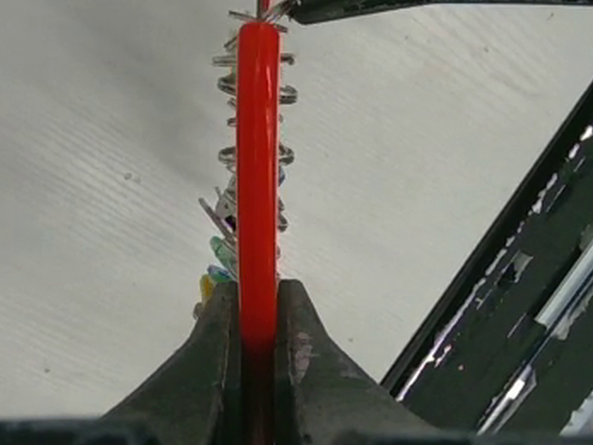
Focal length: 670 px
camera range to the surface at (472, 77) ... 358 mm
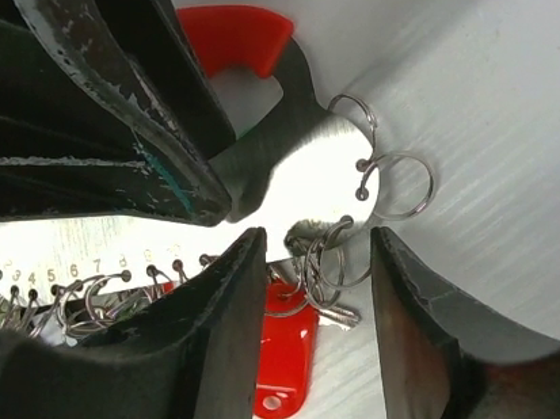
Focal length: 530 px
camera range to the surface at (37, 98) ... 111 mm
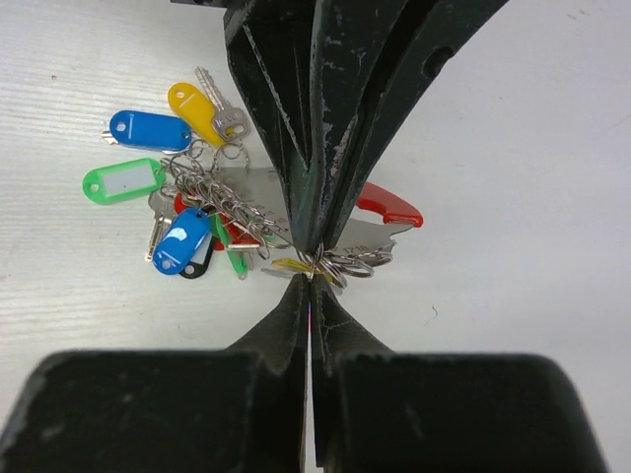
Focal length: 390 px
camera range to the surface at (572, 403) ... 32 mm
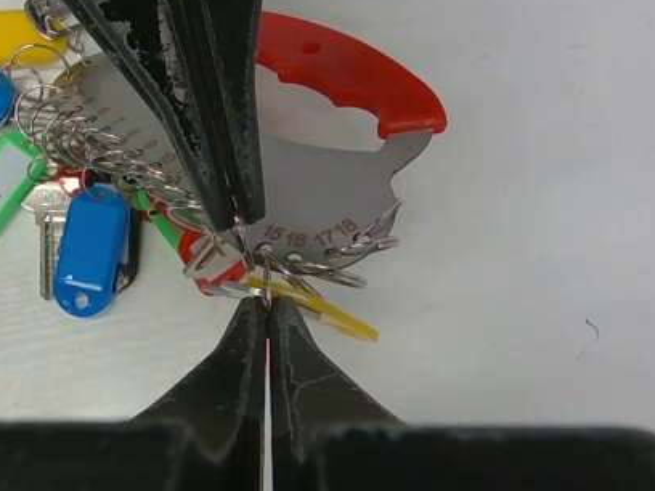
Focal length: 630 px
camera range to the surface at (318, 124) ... 254 mm
